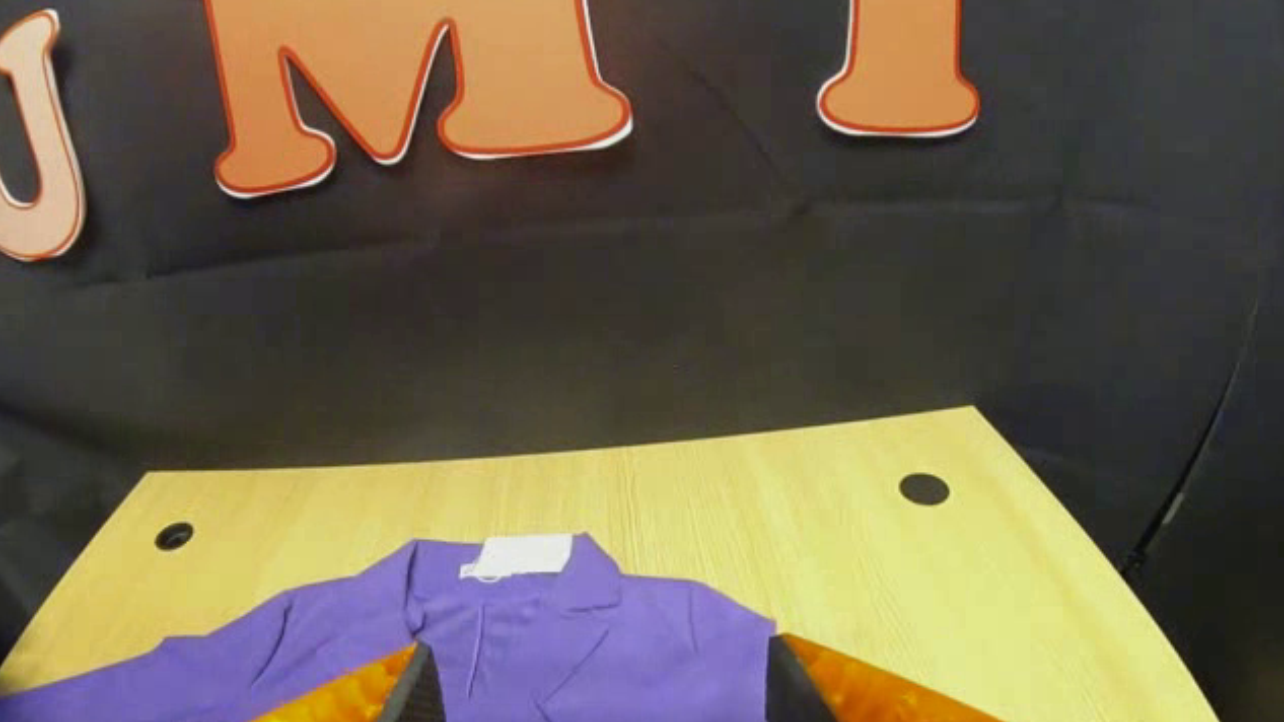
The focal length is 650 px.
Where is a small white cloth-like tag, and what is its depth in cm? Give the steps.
Location: (518, 552)
Edge pixels: (469, 562), (570, 549)
Size in pixels = √((570 - 469)² + (562 - 549)²) = 102 px
True size ≈ 9.4 cm
Depth = focal length · true size / size in pixels = 650 · 9.4 / 102 = 59.9 cm
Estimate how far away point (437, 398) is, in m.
0.673
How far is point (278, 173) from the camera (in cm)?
48.1
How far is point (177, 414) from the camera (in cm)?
67.5
